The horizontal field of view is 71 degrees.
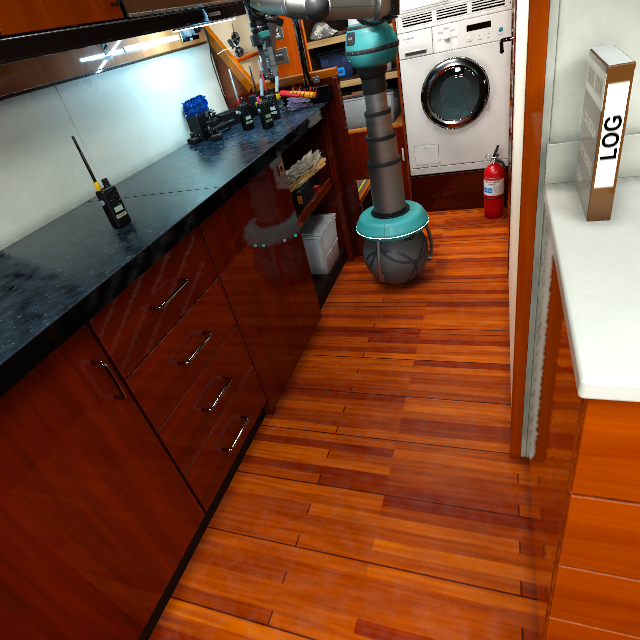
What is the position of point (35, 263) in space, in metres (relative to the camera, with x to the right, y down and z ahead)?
(-0.751, -0.149, 1.182)

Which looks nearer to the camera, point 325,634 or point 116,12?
point 325,634

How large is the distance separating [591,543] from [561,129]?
28.62 inches

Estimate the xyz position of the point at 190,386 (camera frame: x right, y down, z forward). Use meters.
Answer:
(-0.384, 0.197, 1.330)

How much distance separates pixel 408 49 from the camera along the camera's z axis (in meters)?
2.539

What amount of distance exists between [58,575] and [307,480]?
2.556 feet

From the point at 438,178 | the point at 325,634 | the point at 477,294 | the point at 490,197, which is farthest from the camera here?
the point at 438,178

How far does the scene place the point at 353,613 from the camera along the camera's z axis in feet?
3.826

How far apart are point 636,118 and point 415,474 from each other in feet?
3.654

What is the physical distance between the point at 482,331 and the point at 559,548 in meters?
1.329

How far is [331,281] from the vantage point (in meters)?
2.519

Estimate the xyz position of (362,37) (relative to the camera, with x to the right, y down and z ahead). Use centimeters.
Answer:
(16.6, -110.1, 174.6)

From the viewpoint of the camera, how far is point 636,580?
2.260 ft

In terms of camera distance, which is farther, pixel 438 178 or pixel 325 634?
pixel 438 178

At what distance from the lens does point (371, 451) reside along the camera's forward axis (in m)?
1.569

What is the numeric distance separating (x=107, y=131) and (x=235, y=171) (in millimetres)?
600

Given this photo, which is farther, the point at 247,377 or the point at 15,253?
the point at 247,377

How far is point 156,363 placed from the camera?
119.0 cm

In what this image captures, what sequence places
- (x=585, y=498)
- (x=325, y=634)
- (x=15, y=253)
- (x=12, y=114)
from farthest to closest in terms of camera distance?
(x=12, y=114) → (x=15, y=253) → (x=325, y=634) → (x=585, y=498)

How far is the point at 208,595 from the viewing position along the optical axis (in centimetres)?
128.2

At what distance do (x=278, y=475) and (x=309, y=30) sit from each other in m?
2.587

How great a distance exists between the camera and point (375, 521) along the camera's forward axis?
4.452ft

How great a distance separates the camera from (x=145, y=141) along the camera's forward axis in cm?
189.6
